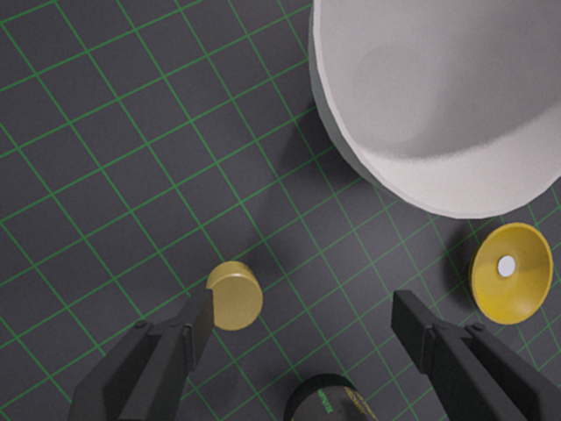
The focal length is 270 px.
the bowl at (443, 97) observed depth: 21.9 cm
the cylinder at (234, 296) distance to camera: 16.2 cm
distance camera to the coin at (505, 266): 24.2 cm
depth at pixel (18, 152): 16.3 cm
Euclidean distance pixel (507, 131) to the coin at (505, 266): 12.2 cm
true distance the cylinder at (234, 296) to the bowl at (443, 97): 22.1 cm
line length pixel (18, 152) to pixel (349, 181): 21.7 cm
